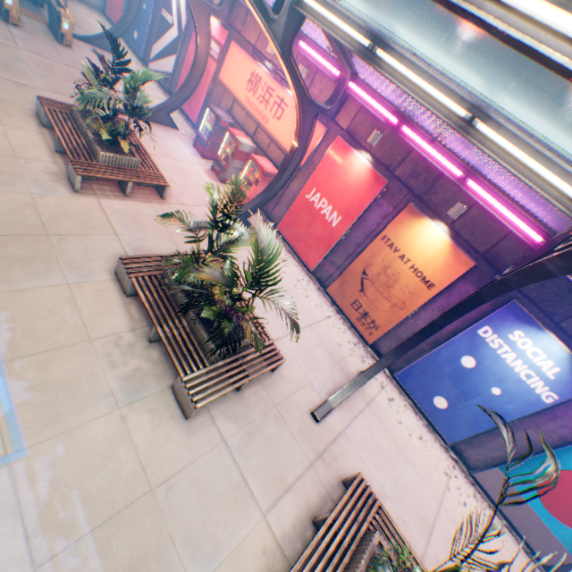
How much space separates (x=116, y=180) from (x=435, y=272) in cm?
991

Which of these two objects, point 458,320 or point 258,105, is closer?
point 458,320

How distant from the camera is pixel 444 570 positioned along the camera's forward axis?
13.7ft

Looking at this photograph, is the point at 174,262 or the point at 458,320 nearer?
the point at 174,262

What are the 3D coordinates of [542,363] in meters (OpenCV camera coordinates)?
(6.63, 2.00, 7.40)

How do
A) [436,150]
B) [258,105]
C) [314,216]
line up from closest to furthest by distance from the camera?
[436,150] < [314,216] < [258,105]

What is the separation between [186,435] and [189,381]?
1021 mm

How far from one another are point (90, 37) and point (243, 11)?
9217 millimetres

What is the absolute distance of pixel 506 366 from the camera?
25.9ft

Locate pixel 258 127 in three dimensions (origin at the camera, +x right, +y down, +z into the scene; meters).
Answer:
(-1.18, -6.87, 12.39)

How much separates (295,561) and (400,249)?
813 centimetres

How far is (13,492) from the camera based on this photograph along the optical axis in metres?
3.92

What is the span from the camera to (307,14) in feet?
19.9

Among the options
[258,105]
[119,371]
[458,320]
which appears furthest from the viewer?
[258,105]

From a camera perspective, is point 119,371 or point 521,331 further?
point 521,331

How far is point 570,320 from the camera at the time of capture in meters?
7.01

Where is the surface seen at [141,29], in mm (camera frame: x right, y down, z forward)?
(-8595, -15248, 17031)

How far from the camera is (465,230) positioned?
814cm

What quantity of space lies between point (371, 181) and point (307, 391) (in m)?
6.96

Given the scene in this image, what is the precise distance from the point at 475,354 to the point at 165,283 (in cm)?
878

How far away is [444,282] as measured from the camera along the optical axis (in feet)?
28.2

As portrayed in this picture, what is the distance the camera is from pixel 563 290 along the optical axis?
7016mm

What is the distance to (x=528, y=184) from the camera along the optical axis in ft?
13.5
